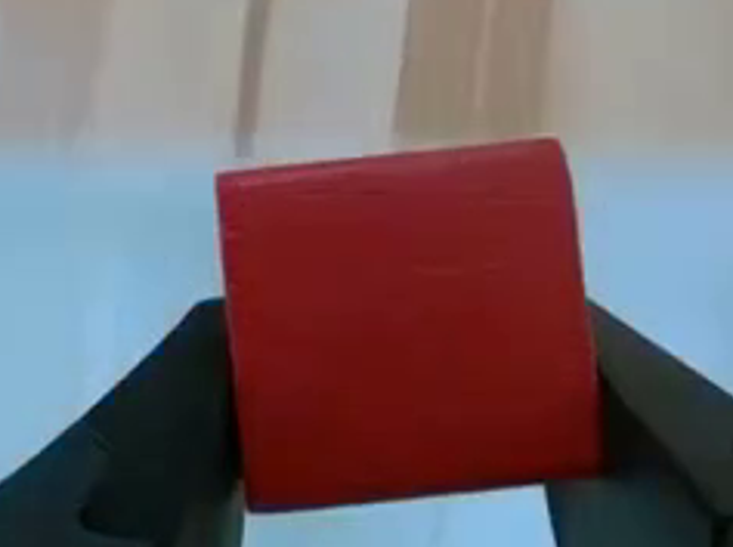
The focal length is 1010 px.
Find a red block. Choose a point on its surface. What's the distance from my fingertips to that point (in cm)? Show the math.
Where the fingertips would meet: at (372, 348), depth ≈ 10.9 cm
Red block: at (409, 326), depth ≈ 8.2 cm
Forward = object depth - fingertip depth = 8.2 - 10.9 = -2.7 cm
Right of the fingertips ≈ 0.1 cm
Down from the fingertips ≈ -0.6 cm
Straight-line distance = sqrt(forward^2 + right^2 + down^2) = sqrt((-2.7)^2 + 0.1^2 + (-0.6)^2) = 2.8 cm
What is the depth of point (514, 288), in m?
0.08
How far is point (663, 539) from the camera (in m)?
0.07
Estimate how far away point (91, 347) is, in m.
0.21
